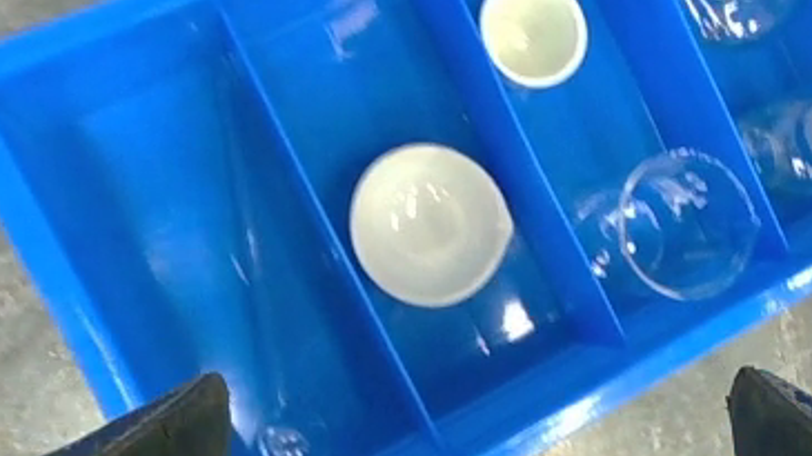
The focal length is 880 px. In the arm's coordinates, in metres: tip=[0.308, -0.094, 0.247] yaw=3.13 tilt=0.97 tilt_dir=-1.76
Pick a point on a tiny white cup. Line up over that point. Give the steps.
Tiny white cup: pixel (532, 18)
Going straight down, the gripper lands at: (356, 365)
Error right in the picture ~ 0.069 m
Error up in the picture ~ 0.144 m
Picture right, in the arm's axes = (cos(yaw), sin(yaw)) = (cos(3.13), sin(3.13)) = (-1.000, 0.012)
Picture up, in the arm's axes = (-sin(yaw), cos(yaw)) = (-0.012, -1.000)
Move = error right * picture right + error up * picture up = 0.069 * (-1.000, 0.012) + 0.144 * (-0.012, -1.000) = (-0.071, -0.143) m
Goal = tip + move = (0.308, -0.094) + (-0.071, -0.143) = (0.237, -0.237) m
Distance to move = sqrt((-0.071)**2 + (-0.143)**2) = 0.160 m
Lined up before moving (within 0.02 m)? 0.160 >= 0.02, so no
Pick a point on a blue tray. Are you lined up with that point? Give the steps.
Blue tray: pixel (321, 47)
Going straight down, the gripper lands at: (356, 365)
Error right in the picture ~ -0.016 m
Error up in the picture ~ 0.135 m
Picture right, in the arm's axes = (cos(yaw), sin(yaw)) = (cos(3.13), sin(3.13)) = (-1.000, 0.012)
Picture up, in the arm's axes = (-sin(yaw), cos(yaw)) = (-0.012, -1.000)
Move = error right * picture right + error up * picture up = -0.016 * (-1.000, 0.012) + 0.135 * (-0.012, -1.000) = (0.014, -0.135) m
Goal = tip + move = (0.308, -0.094) + (0.014, -0.135) = (0.322, -0.229) m
Distance to move = sqrt(0.014**2 + (-0.135)**2) = 0.136 m
Lined up (within 0.02 m)? 0.136 >= 0.02, so no
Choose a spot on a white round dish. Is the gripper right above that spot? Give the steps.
White round dish: pixel (428, 219)
Going straight down, the gripper lands at: (356, 365)
Error right in the picture ~ 0.027 m
Error up in the picture ~ 0.060 m
Picture right, in the arm's axes = (cos(yaw), sin(yaw)) = (cos(3.13), sin(3.13)) = (-1.000, 0.012)
Picture up, in the arm's axes = (-sin(yaw), cos(yaw)) = (-0.012, -1.000)
Move = error right * picture right + error up * picture up = 0.027 * (-1.000, 0.012) + 0.060 * (-0.012, -1.000) = (-0.028, -0.060) m
Goal = tip + move = (0.308, -0.094) + (-0.028, -0.060) = (0.280, -0.154) m
Distance to move = sqrt((-0.028)**2 + (-0.060)**2) = 0.066 m
Lined up (within 0.02 m)? 0.066 >= 0.02, so no
